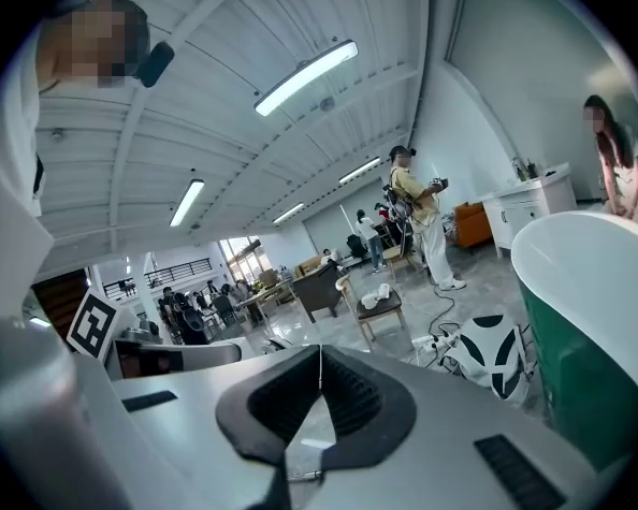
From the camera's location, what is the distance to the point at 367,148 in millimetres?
3598

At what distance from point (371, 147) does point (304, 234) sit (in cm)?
291.1

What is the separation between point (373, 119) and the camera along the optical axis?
8.747 ft

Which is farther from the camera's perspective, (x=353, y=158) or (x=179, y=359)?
(x=353, y=158)

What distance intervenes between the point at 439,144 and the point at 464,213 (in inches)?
61.08

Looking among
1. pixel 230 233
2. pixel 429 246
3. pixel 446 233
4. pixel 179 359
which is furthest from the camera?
pixel 230 233

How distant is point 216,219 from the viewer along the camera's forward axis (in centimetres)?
369.3

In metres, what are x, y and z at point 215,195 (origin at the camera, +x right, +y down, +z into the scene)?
(-2.060, -1.197, 2.844)

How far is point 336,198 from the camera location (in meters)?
4.668

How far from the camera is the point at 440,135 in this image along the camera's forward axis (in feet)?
7.197

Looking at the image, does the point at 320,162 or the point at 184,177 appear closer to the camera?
the point at 184,177

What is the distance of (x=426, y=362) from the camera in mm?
839

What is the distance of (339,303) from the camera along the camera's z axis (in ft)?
9.501

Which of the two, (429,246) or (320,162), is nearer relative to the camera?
(429,246)

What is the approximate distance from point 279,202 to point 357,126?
2922mm

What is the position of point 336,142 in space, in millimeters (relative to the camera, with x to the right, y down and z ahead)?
(370, -2381, 3053)

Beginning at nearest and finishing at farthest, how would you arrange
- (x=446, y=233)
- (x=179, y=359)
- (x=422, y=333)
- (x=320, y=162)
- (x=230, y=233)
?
(x=179, y=359)
(x=422, y=333)
(x=446, y=233)
(x=320, y=162)
(x=230, y=233)

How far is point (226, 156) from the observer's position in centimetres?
208.1

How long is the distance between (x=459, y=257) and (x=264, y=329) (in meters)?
3.927

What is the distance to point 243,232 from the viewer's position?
14.750ft

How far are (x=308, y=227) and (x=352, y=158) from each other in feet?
7.398

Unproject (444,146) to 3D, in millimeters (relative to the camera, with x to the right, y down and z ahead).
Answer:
(2329, -2064, 2291)

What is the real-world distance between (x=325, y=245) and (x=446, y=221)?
3.141 metres
